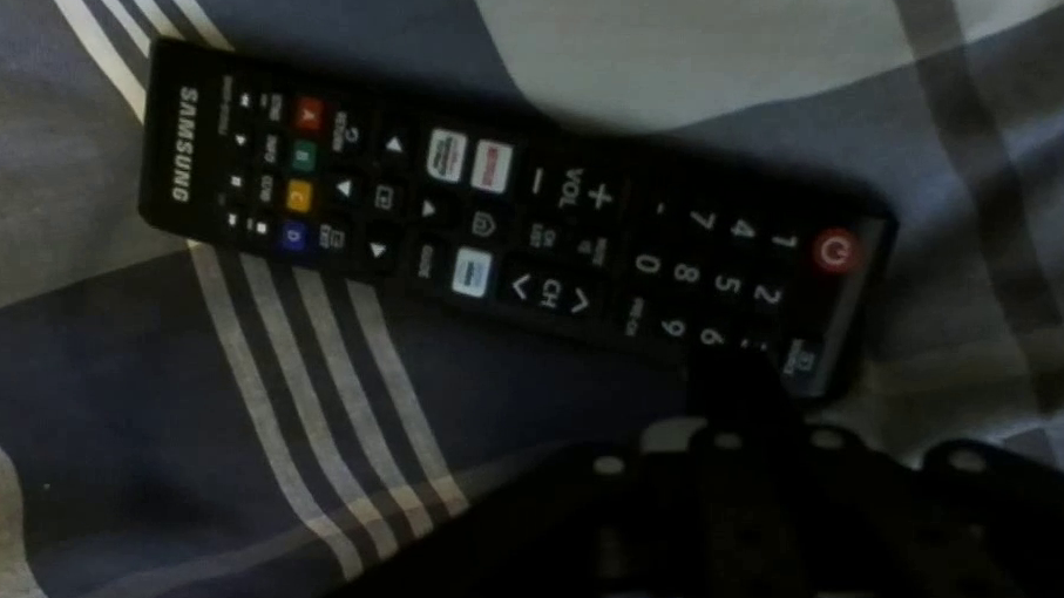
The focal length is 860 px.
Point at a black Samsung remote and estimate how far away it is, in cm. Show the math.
Pixel: (607, 242)
Endpoints: (146, 122), (861, 305)
Size in pixels = sqrt((861 - 146)**2 + (305 - 122)**2) = 738 px
Real size ~ 16.1 cm
Distance from the camera = focal length * real size / size in pixels = 860 * 16.1 / 738 = 18.8 cm
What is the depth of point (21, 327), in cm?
20.4
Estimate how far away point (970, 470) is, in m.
0.12
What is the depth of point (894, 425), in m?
0.19
